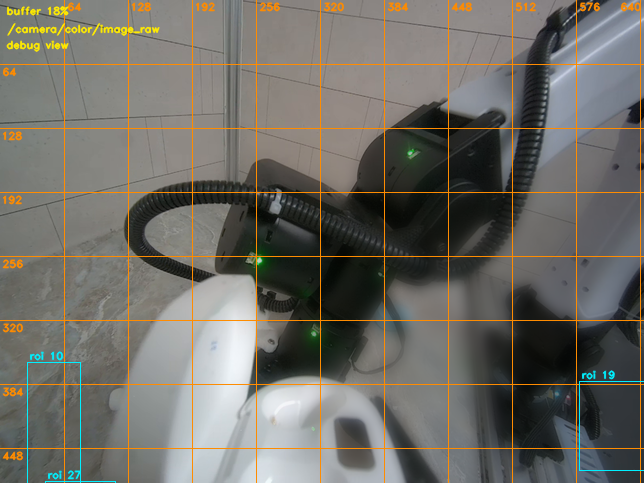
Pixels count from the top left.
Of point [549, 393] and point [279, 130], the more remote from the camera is point [279, 130].
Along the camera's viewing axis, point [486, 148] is 0.149 metres out.
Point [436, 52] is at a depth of 0.575 metres.
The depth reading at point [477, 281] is 0.664 metres.
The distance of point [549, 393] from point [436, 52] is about 0.600 metres.
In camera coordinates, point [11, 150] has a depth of 0.399 metres.
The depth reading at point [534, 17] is 0.508 metres.
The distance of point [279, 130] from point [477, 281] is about 0.632 metres.
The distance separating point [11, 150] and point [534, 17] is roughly 0.880 metres.
